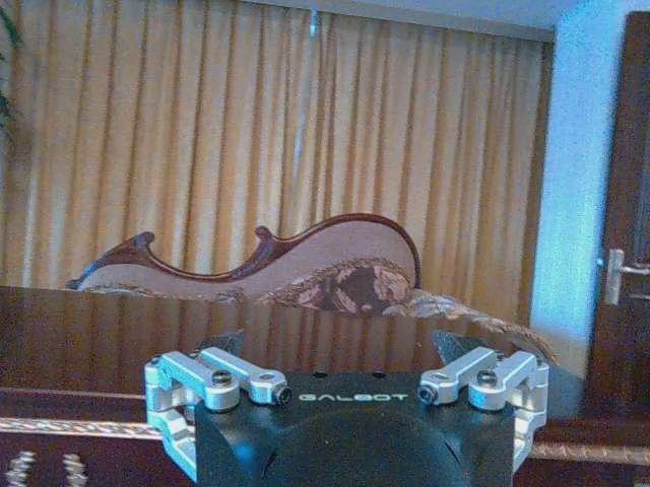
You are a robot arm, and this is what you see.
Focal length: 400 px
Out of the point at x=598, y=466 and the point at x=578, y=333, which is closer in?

the point at x=598, y=466

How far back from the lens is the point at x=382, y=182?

8.5 feet

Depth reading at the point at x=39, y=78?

7.7 feet

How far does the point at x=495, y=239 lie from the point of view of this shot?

8.7 feet

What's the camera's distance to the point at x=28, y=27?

7.7 feet

